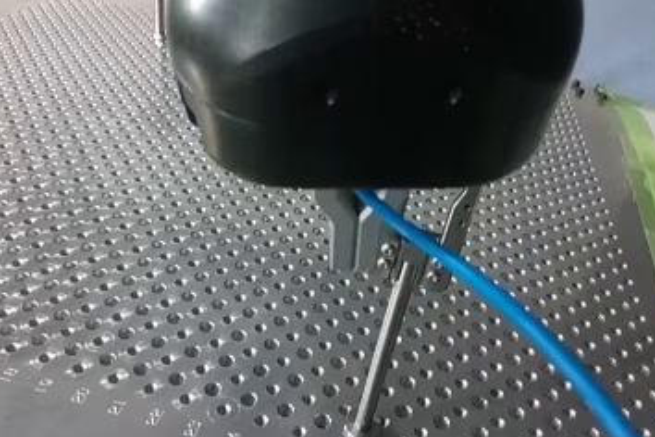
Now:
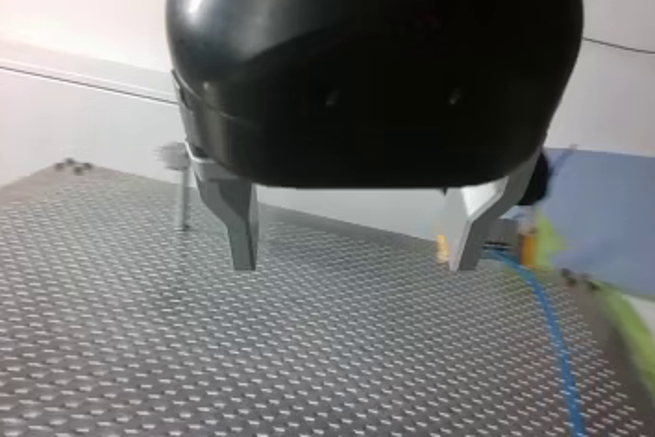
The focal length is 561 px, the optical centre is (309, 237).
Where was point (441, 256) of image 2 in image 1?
hidden
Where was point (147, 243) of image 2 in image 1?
[122, 52]
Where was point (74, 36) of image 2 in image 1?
out of view
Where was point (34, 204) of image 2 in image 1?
[12, 18]
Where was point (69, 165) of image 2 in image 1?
out of view
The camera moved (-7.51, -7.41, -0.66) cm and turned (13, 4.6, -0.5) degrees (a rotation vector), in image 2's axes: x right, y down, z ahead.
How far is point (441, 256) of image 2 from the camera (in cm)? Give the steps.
Same point in image 1: hidden, so can't triangulate
Depth by eye ≈ 79.6 cm
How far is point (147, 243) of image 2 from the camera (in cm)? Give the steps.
Same point in image 1: (122, 52)
Lens distortion: small
With the camera's turn undone = (122, 52) rotated by (-13, -4.6, 0.5) degrees = (82, 180)
Disparity in x = 82 - 147 = -65 px
Pixels from centre = 82 - 309 = -227 px
Depth = (focal length × move right - pixels from centre × move ahead) / disparity = (561 × (-7.51) - (-227) × (-0.66)) / (-65) = (-4213.11 - 149.82) / (-65) = -4362.93 / (-65) = 67.1 cm
